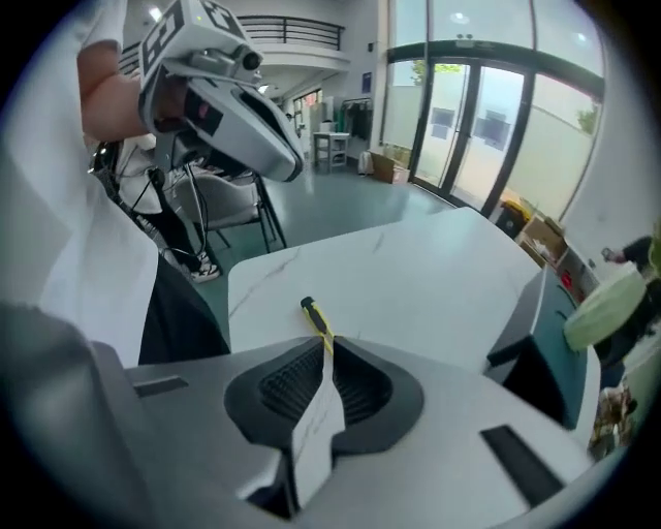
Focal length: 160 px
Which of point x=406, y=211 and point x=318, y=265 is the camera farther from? point x=406, y=211
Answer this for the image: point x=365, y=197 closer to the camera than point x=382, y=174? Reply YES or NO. YES.
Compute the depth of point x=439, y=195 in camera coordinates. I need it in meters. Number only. 2.37
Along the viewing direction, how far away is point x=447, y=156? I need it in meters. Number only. 1.95
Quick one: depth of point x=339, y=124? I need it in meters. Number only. 2.82
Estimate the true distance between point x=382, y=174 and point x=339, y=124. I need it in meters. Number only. 1.57
